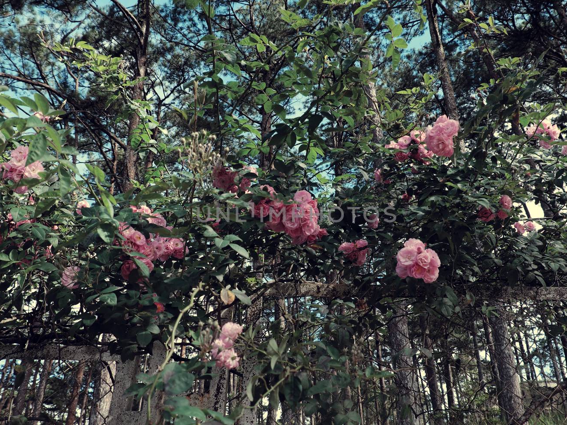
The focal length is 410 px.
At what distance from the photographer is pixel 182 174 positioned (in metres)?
1.41

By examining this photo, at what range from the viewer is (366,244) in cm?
173

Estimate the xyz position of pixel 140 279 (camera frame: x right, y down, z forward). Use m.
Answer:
(-0.49, 0.23, 1.42)

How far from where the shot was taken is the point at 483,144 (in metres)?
1.53

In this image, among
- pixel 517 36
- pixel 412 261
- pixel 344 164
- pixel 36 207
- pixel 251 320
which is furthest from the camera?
pixel 517 36

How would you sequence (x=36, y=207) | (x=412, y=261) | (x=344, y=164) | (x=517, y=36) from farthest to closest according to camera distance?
(x=517, y=36) > (x=344, y=164) > (x=412, y=261) > (x=36, y=207)

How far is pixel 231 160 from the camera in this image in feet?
5.25

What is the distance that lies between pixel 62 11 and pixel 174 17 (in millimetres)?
1889

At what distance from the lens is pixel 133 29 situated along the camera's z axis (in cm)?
413

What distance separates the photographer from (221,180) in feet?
5.22

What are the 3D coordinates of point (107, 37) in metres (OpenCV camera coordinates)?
(-2.45, -2.43, 5.74)

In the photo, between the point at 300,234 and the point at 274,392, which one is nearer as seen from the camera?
the point at 274,392

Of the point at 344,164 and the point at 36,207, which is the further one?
the point at 344,164

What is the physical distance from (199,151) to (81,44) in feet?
4.83

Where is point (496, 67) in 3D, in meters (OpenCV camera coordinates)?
(1.14, -0.78, 2.14)

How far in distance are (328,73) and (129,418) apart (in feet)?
5.01

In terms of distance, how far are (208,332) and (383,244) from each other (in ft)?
3.01

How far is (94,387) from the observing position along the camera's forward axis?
12.9 feet

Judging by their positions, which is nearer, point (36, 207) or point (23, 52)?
point (36, 207)

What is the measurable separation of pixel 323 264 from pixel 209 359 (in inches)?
27.2

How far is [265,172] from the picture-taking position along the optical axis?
172cm

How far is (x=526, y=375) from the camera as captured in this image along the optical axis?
213 centimetres

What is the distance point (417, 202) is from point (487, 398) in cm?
125
